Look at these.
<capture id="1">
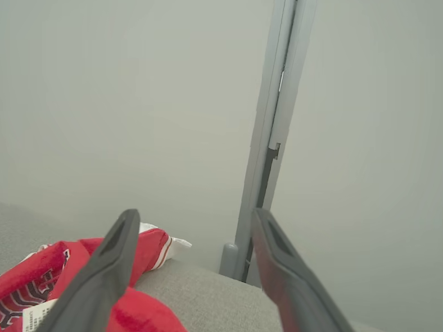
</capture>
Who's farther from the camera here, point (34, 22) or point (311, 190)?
point (34, 22)
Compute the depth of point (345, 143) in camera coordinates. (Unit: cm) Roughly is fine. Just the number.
54
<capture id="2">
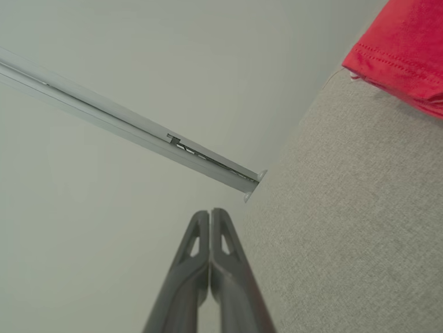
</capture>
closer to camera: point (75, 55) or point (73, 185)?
point (75, 55)
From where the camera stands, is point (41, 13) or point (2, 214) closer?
point (41, 13)
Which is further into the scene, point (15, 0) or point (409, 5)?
point (15, 0)
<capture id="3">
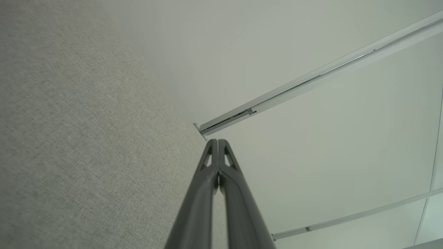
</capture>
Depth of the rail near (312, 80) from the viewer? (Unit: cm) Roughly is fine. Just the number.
67
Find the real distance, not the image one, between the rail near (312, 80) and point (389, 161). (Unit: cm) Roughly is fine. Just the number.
68
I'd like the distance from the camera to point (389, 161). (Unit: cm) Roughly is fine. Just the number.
87
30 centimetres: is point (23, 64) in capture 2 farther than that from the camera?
Yes.
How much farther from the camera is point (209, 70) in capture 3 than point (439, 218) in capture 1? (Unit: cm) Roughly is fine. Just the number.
13
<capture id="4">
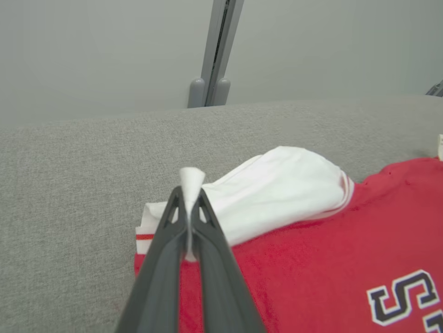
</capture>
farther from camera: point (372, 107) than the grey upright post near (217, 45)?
No.
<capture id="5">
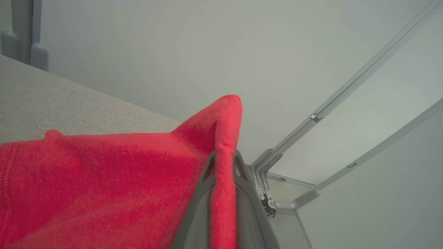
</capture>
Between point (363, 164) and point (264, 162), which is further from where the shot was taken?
point (264, 162)
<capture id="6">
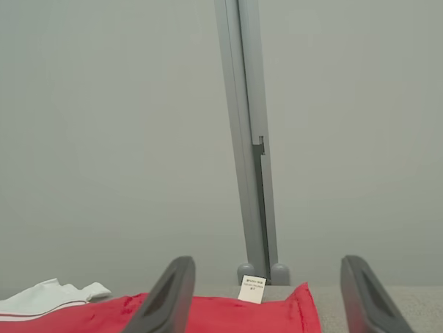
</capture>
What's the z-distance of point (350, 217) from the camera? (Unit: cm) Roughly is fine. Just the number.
66
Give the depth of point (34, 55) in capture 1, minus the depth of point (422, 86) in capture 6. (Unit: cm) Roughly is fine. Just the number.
14
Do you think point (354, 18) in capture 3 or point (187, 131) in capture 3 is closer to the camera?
point (187, 131) in capture 3
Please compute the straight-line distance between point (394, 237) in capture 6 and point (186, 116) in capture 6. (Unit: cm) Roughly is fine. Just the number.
45
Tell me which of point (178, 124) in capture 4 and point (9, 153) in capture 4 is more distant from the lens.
point (178, 124) in capture 4
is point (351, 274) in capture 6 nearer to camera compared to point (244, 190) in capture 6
Yes.
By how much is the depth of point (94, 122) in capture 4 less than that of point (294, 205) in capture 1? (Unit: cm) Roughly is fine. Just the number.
36
